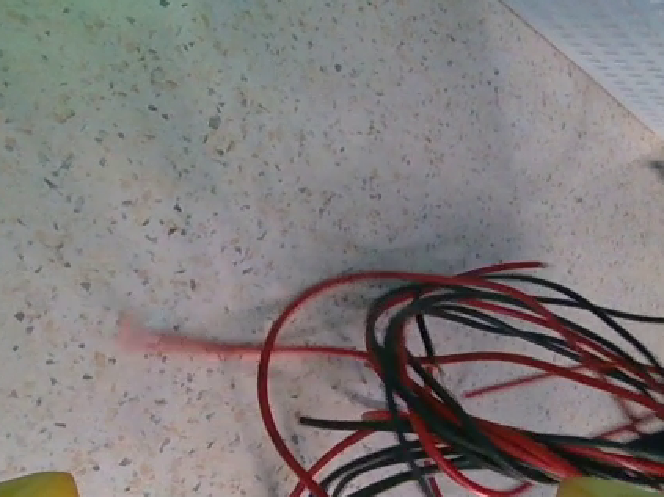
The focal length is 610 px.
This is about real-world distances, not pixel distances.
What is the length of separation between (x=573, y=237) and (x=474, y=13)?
0.148m

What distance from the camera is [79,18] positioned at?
0.173m

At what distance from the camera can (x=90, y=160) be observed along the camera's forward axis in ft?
0.572

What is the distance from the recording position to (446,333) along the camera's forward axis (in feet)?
0.942

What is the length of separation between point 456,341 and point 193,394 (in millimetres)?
141

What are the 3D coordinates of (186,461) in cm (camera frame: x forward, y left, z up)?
(19.4, 4.8, -7.0)

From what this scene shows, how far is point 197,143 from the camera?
0.198 meters

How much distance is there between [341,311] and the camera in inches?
9.50

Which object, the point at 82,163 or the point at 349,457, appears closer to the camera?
the point at 82,163

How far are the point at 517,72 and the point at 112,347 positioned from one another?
0.252 meters

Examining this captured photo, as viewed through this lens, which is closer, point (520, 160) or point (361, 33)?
point (361, 33)

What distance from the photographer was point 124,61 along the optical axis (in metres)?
0.182

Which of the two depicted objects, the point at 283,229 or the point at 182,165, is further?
the point at 283,229

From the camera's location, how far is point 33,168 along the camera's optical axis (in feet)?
0.538

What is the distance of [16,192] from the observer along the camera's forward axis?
0.527 ft

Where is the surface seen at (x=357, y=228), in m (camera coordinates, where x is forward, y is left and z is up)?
(0.248, -0.010, 0.008)

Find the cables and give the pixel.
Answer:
[481, 413]

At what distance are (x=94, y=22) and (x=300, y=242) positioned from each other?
9.9 centimetres
